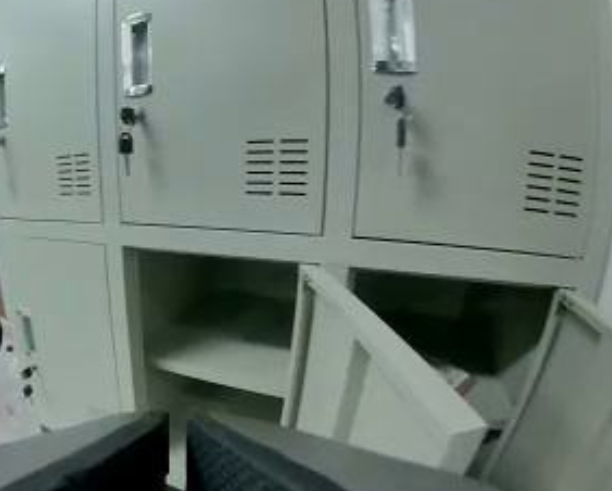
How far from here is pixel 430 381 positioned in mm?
192

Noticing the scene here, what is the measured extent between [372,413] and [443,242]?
0.663 ft

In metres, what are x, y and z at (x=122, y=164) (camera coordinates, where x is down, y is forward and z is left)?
(-0.113, 0.383, 0.236)

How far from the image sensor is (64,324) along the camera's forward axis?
45.6 cm

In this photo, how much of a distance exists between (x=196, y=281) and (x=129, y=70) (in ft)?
1.746

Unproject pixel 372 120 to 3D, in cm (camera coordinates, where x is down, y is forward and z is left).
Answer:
(-12.8, 35.1, -7.3)

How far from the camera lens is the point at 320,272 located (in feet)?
1.224

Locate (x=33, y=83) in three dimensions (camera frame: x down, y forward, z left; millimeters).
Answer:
(-271, 365, 404)

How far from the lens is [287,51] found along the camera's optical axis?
1.117 ft

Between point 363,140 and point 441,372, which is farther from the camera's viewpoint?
point 441,372

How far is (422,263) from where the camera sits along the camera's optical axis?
37.7 cm

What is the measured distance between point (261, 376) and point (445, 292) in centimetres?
50.1

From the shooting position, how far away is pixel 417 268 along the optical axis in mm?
378

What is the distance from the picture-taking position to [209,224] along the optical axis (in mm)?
390

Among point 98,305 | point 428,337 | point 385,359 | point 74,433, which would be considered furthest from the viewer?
point 428,337

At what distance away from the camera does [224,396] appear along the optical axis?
0.782m

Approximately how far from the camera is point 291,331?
0.706 metres

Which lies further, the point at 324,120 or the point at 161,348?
the point at 161,348

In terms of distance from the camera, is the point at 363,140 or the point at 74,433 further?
the point at 363,140

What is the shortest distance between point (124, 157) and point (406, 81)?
13.70 inches

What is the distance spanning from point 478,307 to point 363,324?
64.8cm

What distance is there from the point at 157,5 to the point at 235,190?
26.2 centimetres

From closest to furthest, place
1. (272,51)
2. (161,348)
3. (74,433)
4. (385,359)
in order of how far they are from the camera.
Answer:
(74,433)
(385,359)
(272,51)
(161,348)
